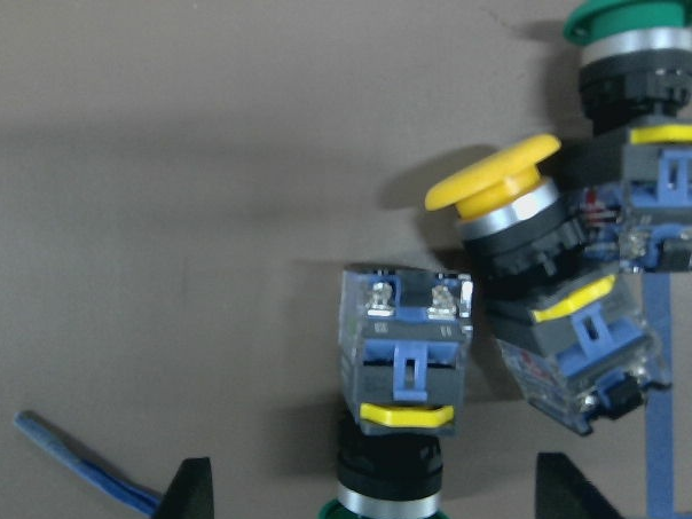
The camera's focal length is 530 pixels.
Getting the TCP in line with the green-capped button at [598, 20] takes 2.5 inches right and 5.1 inches up.
